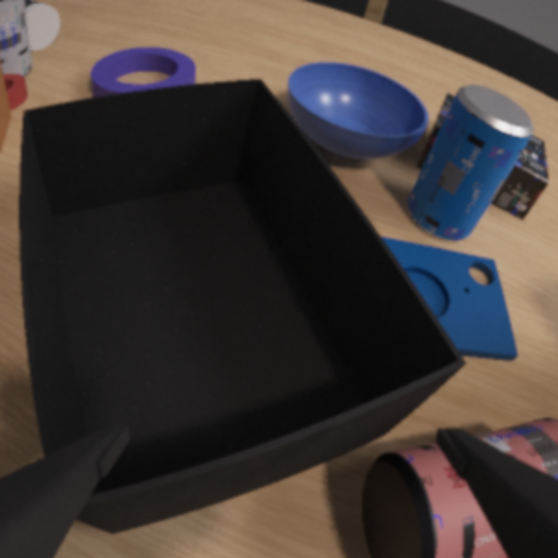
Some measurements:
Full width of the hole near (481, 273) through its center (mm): 24
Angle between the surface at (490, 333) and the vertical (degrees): 90
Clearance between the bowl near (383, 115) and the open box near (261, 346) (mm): 58
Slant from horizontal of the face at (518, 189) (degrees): 90
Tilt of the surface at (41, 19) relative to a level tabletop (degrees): 90
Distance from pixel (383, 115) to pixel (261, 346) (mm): 296
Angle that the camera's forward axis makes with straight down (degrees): 38
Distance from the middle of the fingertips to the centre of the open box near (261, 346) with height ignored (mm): 123
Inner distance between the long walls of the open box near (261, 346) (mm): 158
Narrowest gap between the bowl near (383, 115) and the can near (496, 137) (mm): 22
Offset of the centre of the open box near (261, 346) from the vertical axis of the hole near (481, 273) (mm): 229
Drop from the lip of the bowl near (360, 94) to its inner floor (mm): 49
